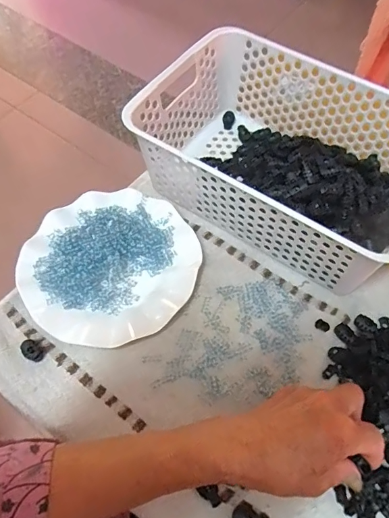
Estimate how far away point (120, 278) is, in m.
0.42
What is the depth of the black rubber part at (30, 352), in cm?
40.5
